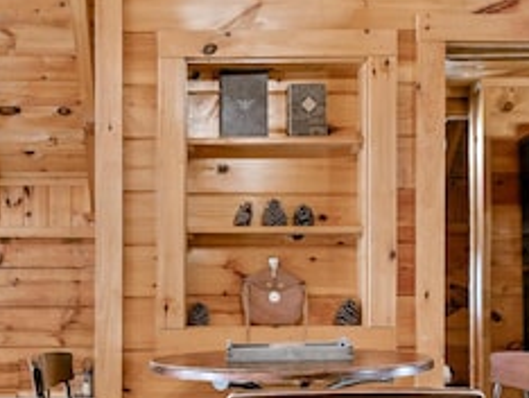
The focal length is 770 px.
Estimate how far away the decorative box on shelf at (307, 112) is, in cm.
258.6
